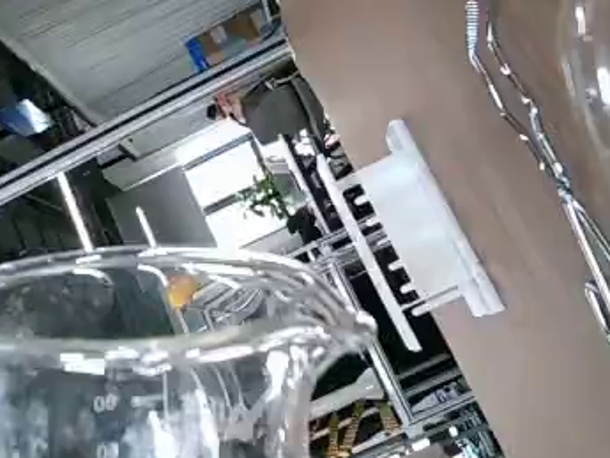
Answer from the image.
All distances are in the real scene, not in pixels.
the point at column 398, row 144 to the point at column 469, row 16 dist - 33.9 centimeters
nearer of the point at column 386, row 64 and the point at column 469, row 16 - the point at column 469, row 16
farther from viewpoint the point at column 398, row 144 vs the point at column 216, row 290 - the point at column 398, row 144
estimated depth of the point at column 361, row 174 - 76.7 centimeters
measured distance the point at column 418, row 64 to the point at column 372, row 91 - 22.3 centimeters
